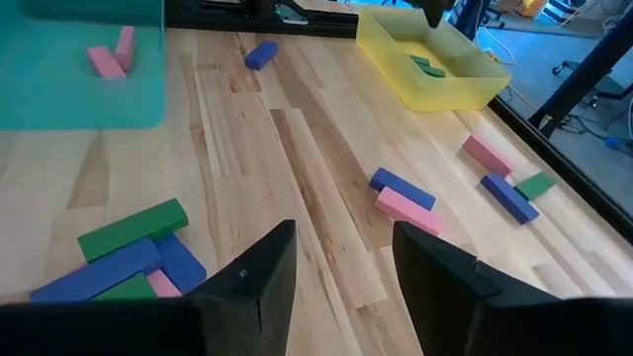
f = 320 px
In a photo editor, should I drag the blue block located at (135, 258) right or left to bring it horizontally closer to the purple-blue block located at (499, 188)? Right.
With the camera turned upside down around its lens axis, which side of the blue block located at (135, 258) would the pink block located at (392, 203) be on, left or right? Left.
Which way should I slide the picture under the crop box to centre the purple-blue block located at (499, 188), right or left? Left.
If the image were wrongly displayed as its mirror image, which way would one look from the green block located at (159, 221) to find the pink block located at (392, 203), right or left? Left.
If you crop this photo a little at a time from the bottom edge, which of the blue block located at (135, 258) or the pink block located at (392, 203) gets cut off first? The blue block.
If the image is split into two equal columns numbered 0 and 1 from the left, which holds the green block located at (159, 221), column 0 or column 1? Column 0.
